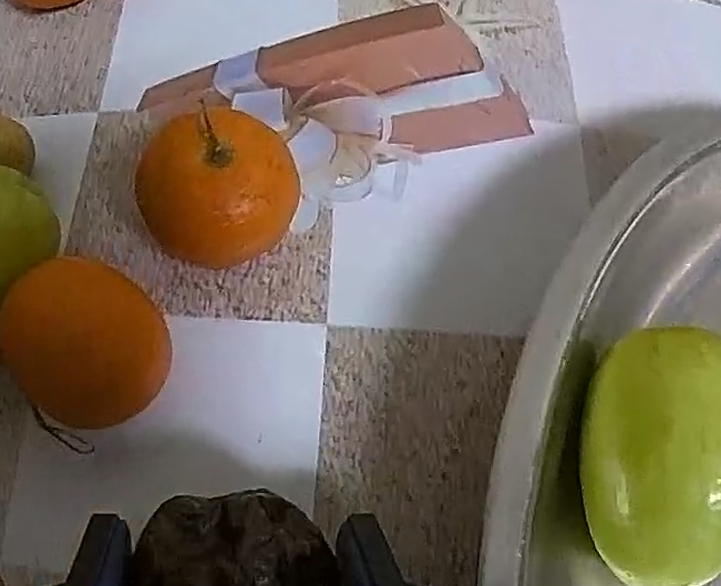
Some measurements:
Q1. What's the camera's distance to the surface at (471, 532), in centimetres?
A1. 13.5

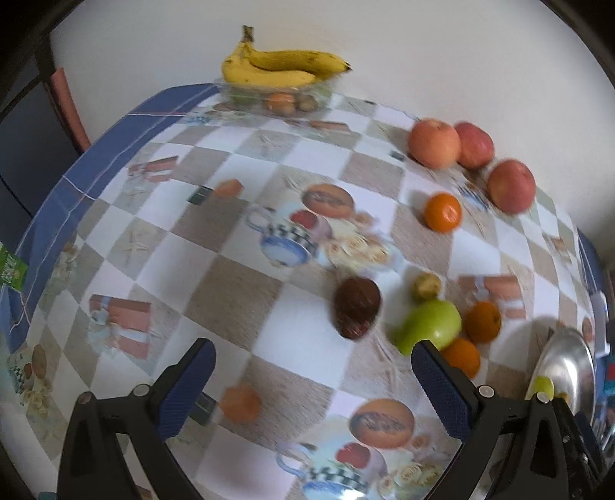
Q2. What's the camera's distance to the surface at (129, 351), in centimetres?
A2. 15.2

